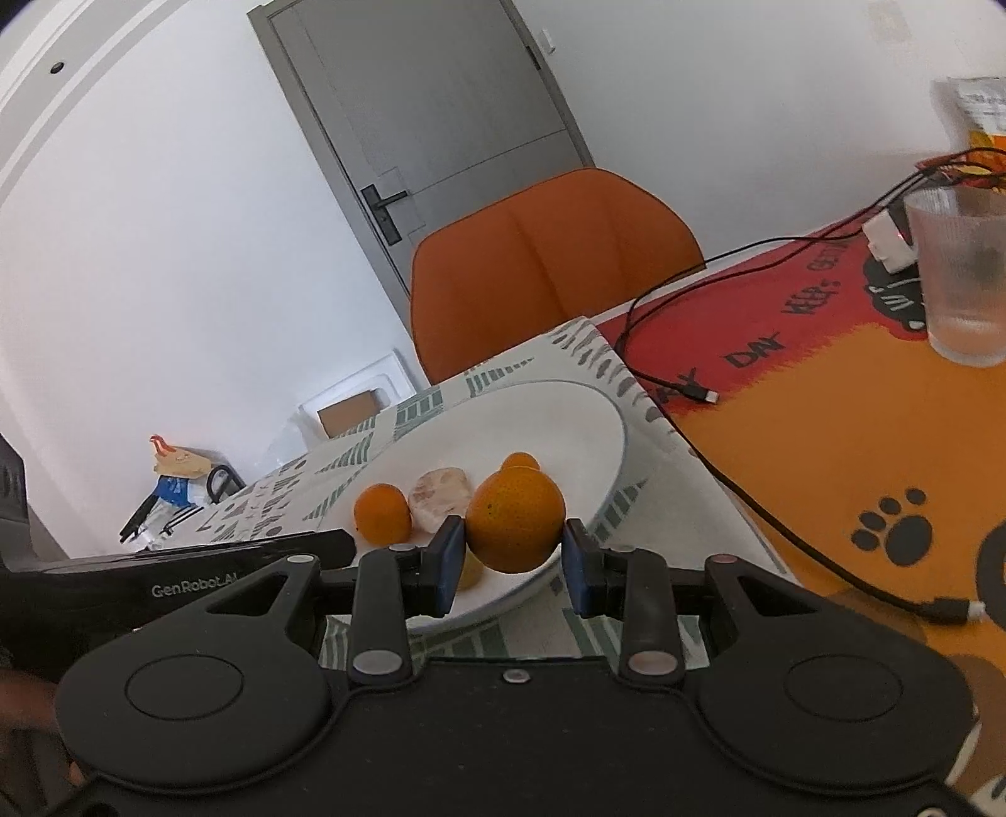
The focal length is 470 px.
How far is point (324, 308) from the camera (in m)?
1.610
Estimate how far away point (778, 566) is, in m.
0.158
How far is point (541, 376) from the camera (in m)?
0.429
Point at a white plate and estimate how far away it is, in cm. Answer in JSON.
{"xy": [571, 427], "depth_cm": 28.4}
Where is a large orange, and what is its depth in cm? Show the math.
Position in the image: (515, 517)
Edges: (498, 570), (532, 468)
Apparent size = sqrt((532 - 498)**2 + (570 - 468)**2) = 108 px
Actual size ~ 3.2 cm
Depth = focal length * actual size / apparent size = 470 * 3.2 / 108 = 13.9 cm
